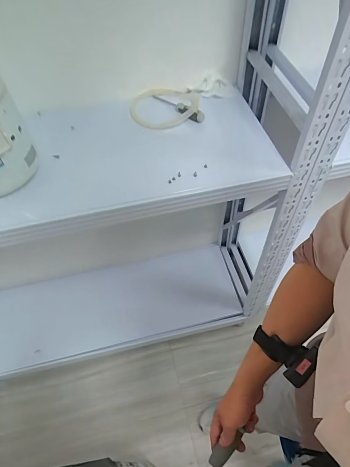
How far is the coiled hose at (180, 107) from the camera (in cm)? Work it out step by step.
Edges: (130, 114), (199, 101)
Physical size ≈ 19.4 cm
Size in pixels = √((199 − 130)² + (114 − 101)²) = 70 px
Focal length ≈ 310 px
Depth = focal length × physical size ÷ size in pixels = 310 × 19.4 ÷ 70 = 85.9 cm
